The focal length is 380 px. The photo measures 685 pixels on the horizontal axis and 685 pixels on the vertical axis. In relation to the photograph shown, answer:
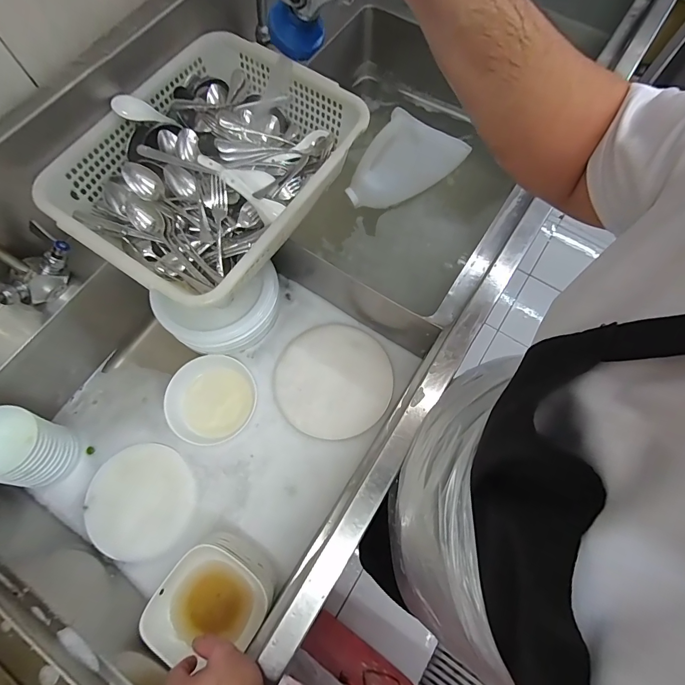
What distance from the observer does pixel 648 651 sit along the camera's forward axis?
13.9cm

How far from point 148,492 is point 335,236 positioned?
631 millimetres

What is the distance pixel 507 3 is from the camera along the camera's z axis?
0.253 meters

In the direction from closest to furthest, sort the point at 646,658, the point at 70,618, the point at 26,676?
the point at 646,658 < the point at 26,676 < the point at 70,618

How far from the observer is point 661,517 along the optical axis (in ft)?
0.502

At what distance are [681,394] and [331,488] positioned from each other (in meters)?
0.602

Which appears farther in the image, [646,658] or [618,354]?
[618,354]

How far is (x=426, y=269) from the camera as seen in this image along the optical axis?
0.819 meters

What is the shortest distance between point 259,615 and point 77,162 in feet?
2.367

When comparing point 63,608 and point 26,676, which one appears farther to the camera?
point 63,608

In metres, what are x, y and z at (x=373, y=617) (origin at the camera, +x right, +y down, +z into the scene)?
(0.097, 0.875, 1.210)

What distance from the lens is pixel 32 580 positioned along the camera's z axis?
22.03 inches

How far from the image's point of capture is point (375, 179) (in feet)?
2.725

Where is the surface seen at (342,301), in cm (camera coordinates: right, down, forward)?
(-0.1, -8.5, 79.3)

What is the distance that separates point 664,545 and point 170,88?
81.0cm

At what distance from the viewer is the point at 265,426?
722 millimetres

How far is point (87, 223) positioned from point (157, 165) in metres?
0.139

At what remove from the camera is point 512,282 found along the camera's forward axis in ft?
1.901

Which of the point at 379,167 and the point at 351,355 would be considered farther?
the point at 379,167

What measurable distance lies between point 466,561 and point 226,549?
0.448 meters

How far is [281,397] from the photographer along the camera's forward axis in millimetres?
716

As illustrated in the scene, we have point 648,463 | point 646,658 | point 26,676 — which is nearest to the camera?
point 646,658

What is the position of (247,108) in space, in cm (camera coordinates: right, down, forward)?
(-16.1, -39.9, 65.0)
